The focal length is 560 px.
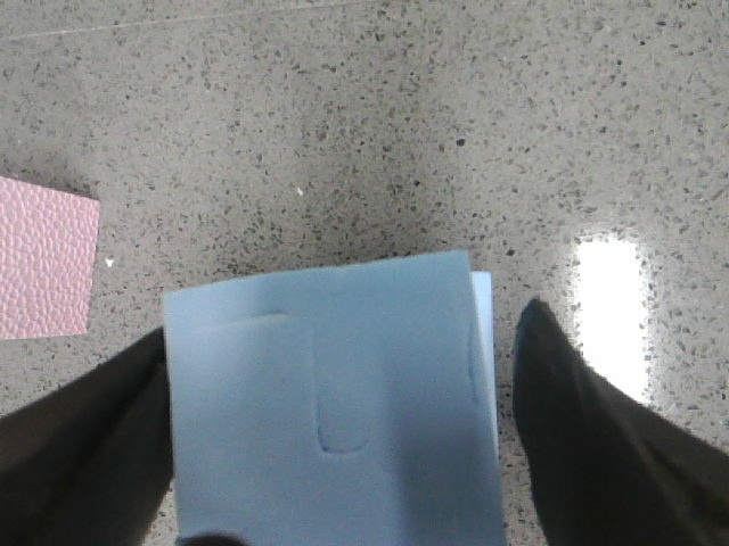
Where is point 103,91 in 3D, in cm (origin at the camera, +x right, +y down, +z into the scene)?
(-12.1, -7.2, 26.0)

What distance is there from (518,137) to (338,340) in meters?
0.146

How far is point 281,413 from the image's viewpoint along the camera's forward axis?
0.095m

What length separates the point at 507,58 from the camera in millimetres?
219

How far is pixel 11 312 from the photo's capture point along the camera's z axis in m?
0.210

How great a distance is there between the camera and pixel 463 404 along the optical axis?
95mm

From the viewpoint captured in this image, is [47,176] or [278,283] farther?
[47,176]

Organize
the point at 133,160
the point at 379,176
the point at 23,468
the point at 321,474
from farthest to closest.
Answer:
the point at 133,160, the point at 379,176, the point at 321,474, the point at 23,468

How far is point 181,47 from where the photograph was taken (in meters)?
0.253

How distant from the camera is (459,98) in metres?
0.221

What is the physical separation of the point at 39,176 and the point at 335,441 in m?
0.233

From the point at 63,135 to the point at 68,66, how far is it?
0.111 ft

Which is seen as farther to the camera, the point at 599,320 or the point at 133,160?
the point at 133,160

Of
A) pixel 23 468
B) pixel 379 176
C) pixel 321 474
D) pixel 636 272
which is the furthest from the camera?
pixel 379 176

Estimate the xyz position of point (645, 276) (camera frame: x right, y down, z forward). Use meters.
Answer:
(0.099, 0.010, 0.199)

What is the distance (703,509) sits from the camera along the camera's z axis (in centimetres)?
6.3

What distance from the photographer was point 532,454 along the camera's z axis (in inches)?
4.07

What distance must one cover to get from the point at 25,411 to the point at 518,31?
208 millimetres

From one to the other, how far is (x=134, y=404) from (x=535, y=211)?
163mm

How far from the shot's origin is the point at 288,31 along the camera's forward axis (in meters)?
0.242

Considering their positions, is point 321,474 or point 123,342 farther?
point 123,342

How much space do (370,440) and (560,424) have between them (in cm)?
3.1

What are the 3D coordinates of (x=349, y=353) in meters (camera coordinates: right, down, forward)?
(-0.003, 0.018, 0.096)
